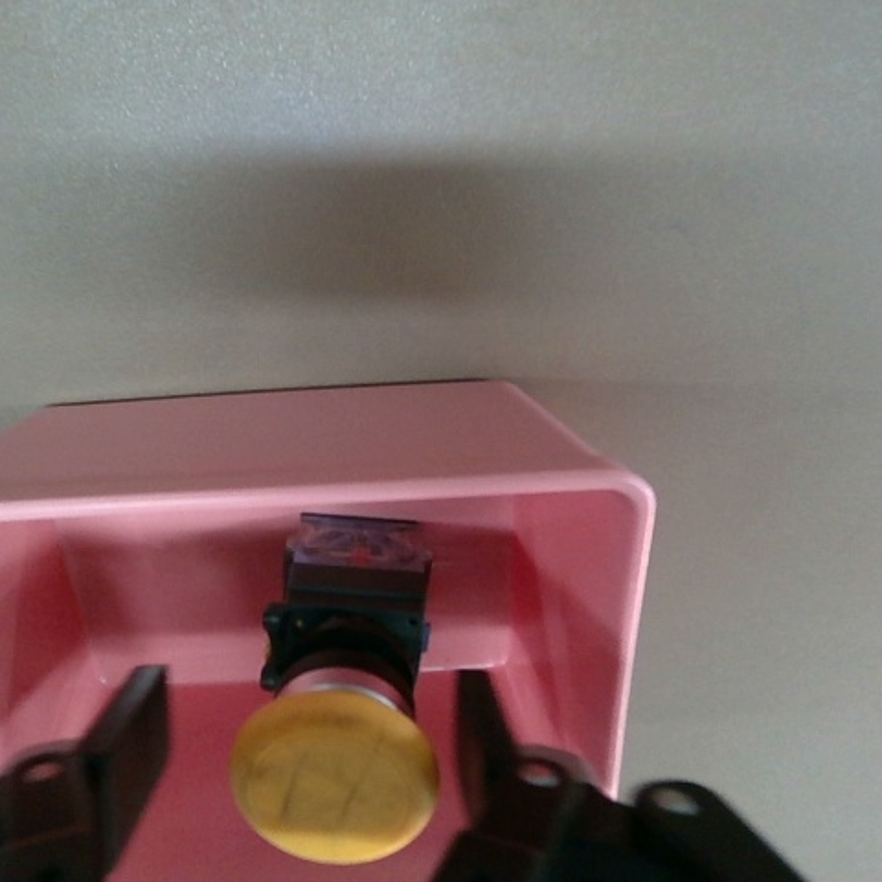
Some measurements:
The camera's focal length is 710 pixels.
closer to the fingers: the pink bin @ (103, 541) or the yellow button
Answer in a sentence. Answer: Checking the pink bin against the yellow button, the one nearer my gripper is the yellow button.
